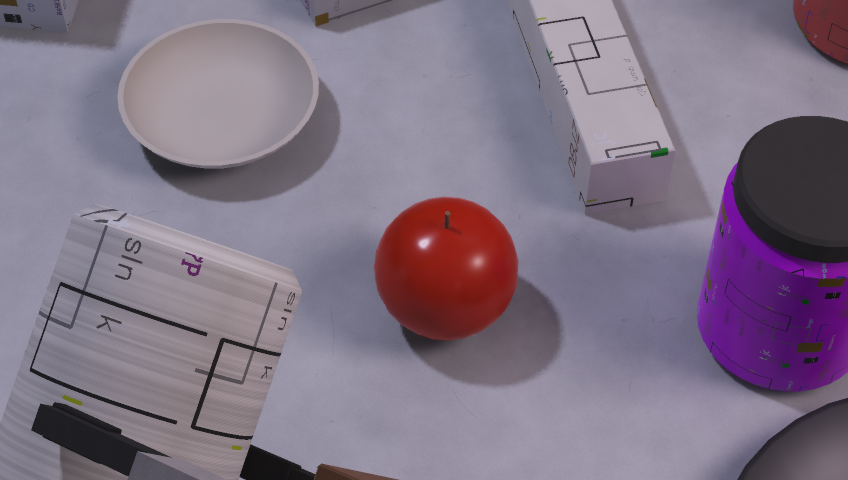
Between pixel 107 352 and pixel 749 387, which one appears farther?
pixel 749 387

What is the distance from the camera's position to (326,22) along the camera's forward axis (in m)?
0.934

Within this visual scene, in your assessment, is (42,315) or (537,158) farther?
(537,158)

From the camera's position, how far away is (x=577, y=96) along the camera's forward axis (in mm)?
846

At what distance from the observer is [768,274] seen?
28.26 inches

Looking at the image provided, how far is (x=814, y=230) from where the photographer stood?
0.698 meters

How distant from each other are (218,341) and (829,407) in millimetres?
326

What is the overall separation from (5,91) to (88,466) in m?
0.410

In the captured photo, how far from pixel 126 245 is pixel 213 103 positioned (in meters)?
0.352

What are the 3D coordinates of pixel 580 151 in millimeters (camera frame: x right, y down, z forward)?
(79, -45, 835)

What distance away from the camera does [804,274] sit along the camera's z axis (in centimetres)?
70.8

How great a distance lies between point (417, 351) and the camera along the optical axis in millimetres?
798

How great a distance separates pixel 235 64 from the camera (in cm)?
90.7

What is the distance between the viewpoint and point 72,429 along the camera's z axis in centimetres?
52.3

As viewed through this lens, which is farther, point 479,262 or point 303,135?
point 303,135

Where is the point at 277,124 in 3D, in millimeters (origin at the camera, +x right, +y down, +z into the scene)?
(-78, -62, 881)

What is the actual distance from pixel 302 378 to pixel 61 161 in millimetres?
191
